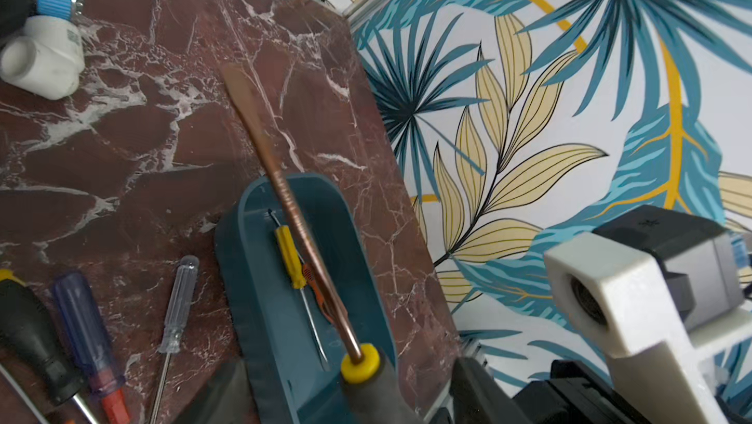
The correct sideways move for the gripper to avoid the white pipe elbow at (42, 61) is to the right.
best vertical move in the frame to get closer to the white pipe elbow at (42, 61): up
